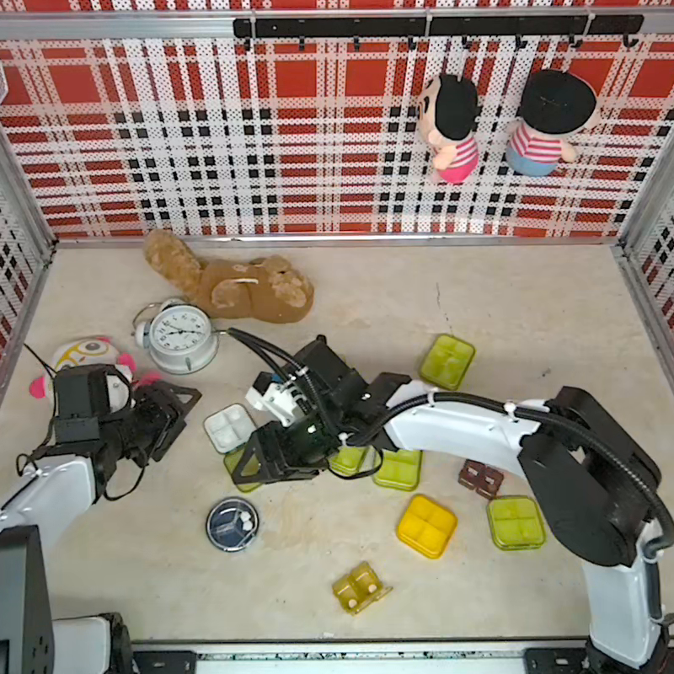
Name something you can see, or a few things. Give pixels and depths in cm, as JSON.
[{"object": "yellow pillbox open", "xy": [426, 527], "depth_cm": 86.5}, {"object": "brown plush bear", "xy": [257, 288], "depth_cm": 104.4}, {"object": "doll with pink striped shirt", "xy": [447, 104], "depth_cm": 97.0}, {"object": "black hook rail", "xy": [410, 27], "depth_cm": 89.6}, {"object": "doll with black hat", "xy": [554, 103], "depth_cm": 94.5}]
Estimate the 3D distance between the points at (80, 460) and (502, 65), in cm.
85.1
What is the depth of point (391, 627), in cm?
79.6
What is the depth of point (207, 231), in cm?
127.8
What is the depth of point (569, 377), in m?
1.05
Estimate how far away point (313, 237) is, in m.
1.30
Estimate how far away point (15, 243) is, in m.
1.18
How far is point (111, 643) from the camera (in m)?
0.66
